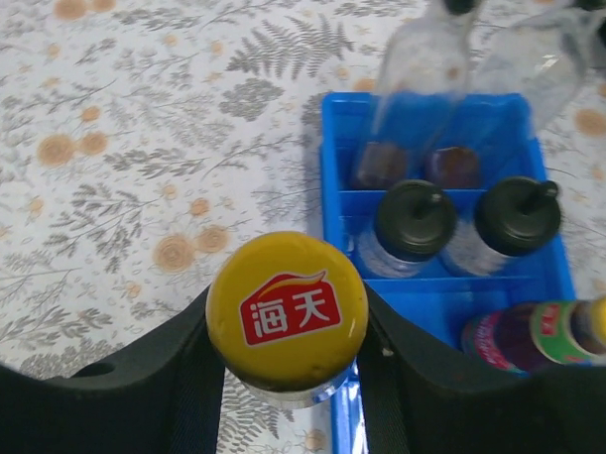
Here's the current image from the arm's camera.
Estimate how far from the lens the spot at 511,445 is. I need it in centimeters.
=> Close to 4.5 cm.
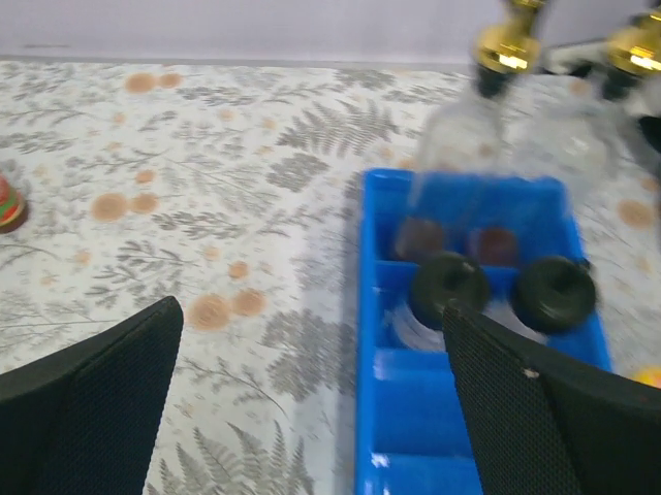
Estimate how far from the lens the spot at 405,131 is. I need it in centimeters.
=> Close to 57.2 cm.
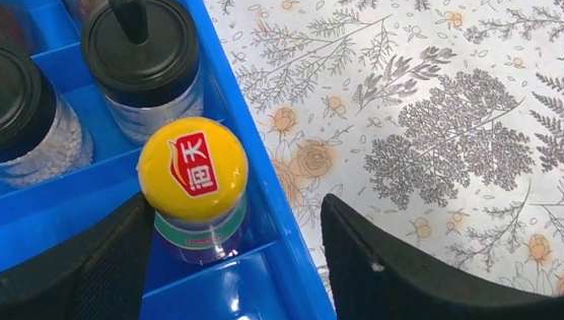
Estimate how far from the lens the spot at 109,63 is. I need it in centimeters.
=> Close to 21.7 cm.
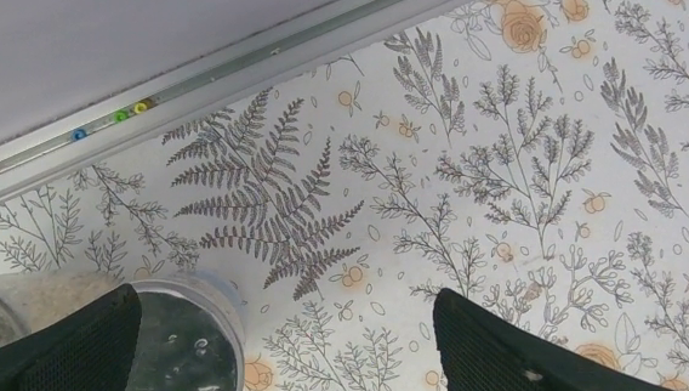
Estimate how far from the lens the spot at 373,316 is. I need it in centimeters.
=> Close to 31.1 cm.
